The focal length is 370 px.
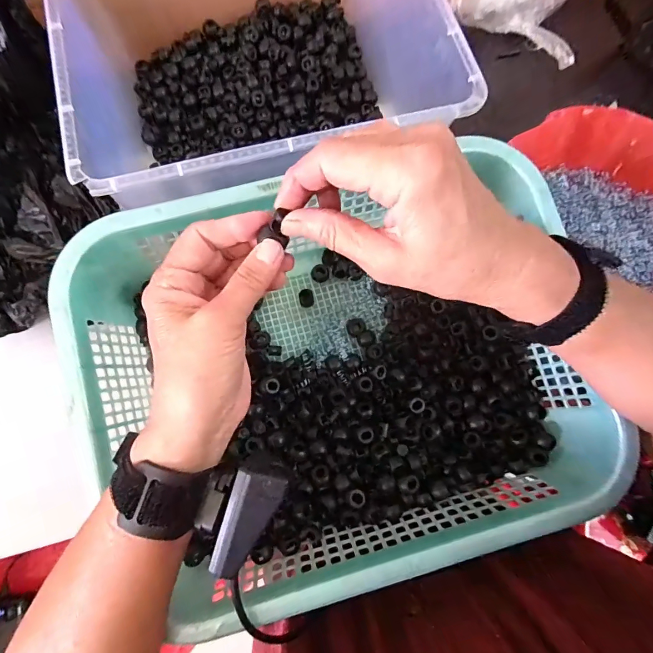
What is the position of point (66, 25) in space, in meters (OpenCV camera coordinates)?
(-0.201, -0.232, 0.286)

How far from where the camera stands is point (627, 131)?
0.41m

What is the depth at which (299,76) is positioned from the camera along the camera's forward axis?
0.41 m

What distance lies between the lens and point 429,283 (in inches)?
7.66

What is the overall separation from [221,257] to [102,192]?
9.7cm

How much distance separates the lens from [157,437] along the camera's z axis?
192 mm

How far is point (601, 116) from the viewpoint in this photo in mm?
400

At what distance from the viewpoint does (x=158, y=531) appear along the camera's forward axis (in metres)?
0.19

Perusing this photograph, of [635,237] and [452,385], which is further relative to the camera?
[635,237]

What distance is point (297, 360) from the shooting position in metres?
0.35

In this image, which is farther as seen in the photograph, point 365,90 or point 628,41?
point 628,41

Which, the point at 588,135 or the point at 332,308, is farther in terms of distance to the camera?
the point at 588,135

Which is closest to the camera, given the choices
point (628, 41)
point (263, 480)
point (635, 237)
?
point (263, 480)

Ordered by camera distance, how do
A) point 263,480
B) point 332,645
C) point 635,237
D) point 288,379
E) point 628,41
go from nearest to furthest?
point 263,480, point 332,645, point 288,379, point 635,237, point 628,41

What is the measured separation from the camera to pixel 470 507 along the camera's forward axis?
0.959 ft

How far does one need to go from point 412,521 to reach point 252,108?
431 mm

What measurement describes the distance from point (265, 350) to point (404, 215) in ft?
0.69

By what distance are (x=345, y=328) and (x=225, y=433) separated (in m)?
0.18

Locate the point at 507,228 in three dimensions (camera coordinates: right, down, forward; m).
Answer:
(0.089, -0.048, 0.193)

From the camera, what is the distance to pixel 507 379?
34.7 cm

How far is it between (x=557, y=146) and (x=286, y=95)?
0.961ft

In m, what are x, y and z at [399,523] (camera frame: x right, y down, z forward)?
(0.057, 0.156, 0.293)

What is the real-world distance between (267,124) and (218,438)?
34.7cm
